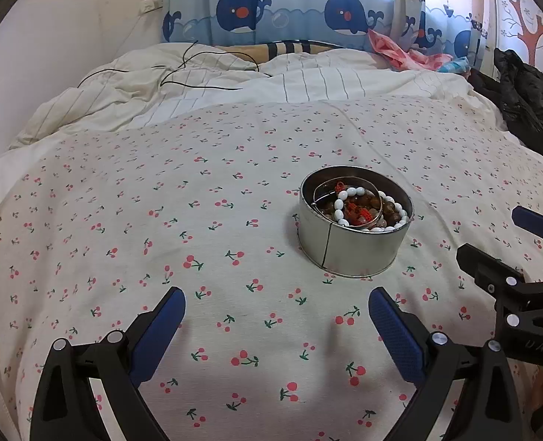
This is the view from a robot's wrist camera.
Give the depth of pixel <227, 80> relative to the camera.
Approximately 60.4 cm.
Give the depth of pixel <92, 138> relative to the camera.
Approximately 38.0 cm.
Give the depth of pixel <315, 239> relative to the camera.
Approximately 17.2 cm.
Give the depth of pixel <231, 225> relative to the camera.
Approximately 21.1 cm.
